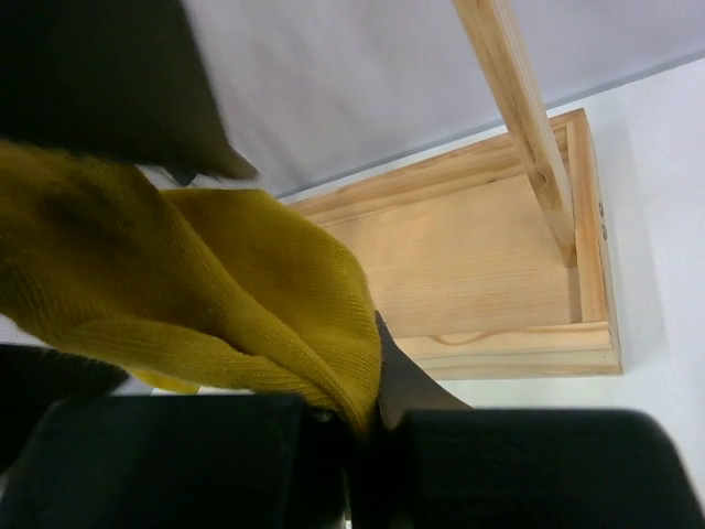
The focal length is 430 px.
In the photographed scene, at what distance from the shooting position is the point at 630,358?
300mm

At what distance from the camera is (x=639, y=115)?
0.415 meters

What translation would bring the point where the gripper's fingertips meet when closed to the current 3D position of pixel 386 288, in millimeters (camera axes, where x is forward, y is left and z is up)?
(319, -29, -6)

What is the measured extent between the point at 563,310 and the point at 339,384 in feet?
1.050

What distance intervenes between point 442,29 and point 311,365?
0.504m

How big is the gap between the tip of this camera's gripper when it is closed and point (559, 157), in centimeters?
23.1

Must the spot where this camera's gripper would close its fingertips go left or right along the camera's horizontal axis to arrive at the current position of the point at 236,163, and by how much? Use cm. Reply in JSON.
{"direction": "left", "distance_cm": 2.5}

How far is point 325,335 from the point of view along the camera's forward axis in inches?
3.20

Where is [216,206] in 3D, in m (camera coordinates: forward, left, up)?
(0.090, 0.030, 0.012)

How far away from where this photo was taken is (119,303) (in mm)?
76

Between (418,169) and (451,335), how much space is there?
0.715 ft

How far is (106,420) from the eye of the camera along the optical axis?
0.111 feet

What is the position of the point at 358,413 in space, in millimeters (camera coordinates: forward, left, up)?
(70, 0, -24)

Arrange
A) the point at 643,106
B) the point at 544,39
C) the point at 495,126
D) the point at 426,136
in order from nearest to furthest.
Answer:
the point at 643,106 < the point at 544,39 < the point at 495,126 < the point at 426,136

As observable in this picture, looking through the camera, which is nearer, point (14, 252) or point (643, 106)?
point (14, 252)

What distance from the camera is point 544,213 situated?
1.040ft

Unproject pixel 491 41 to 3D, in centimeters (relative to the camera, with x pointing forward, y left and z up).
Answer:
(22.1, -6.9, 11.6)

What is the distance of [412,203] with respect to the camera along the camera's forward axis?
521 mm

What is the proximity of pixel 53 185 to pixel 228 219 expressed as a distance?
0.034 meters

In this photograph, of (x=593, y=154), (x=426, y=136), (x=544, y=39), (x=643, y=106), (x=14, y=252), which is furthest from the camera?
(x=426, y=136)

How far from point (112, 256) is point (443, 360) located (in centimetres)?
29.6

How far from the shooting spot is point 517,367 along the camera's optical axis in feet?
1.057

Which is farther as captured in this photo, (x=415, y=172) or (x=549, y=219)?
(x=415, y=172)

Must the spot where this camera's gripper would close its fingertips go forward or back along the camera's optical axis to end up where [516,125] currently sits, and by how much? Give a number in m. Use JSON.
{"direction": "forward", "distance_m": 0.111}

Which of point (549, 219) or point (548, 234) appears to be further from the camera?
point (548, 234)

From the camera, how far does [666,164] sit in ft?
1.214
